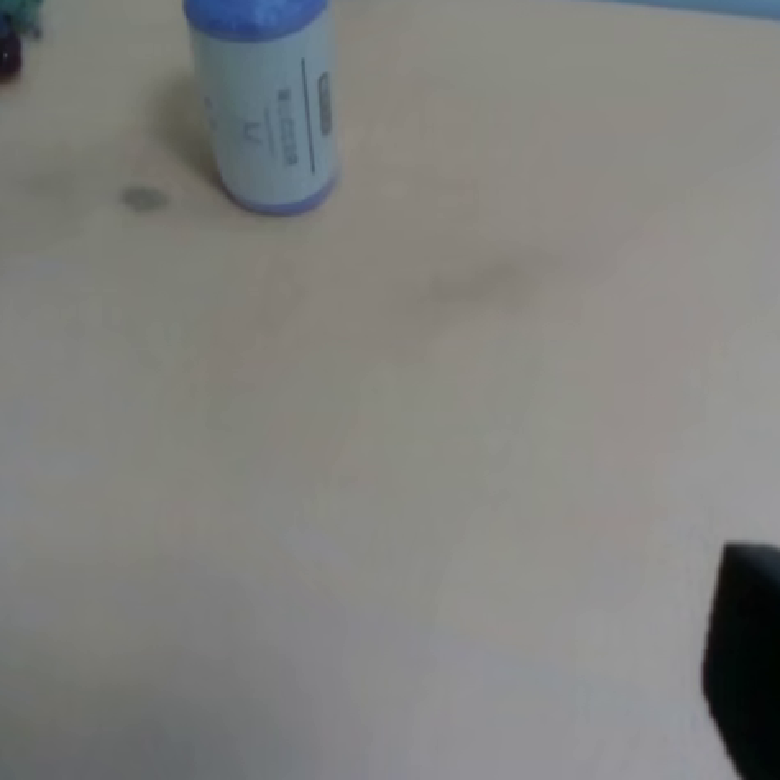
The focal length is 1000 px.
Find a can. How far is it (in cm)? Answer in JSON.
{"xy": [261, 123], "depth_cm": 45.4}
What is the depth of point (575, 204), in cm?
51.0
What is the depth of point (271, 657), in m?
0.376
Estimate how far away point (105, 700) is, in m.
0.367
